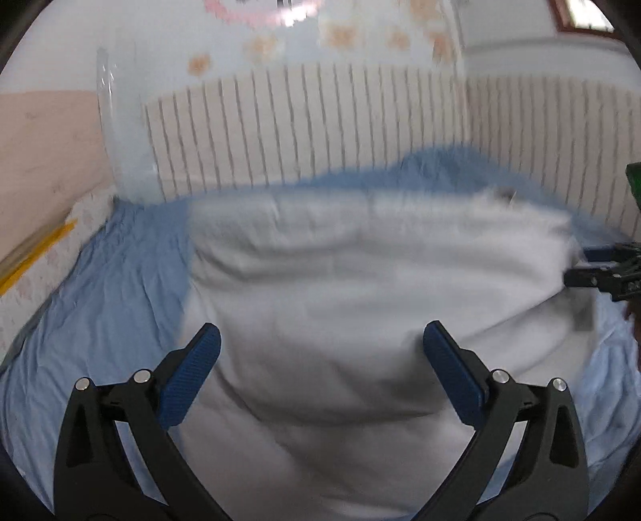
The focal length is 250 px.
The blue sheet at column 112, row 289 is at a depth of 51 cm.
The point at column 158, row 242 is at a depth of 72 cm.
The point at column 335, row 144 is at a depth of 120 cm.
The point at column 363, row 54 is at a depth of 99 cm.
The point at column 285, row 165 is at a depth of 120 cm.
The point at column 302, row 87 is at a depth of 103 cm.
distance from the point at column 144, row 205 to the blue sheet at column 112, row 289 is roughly 82 cm
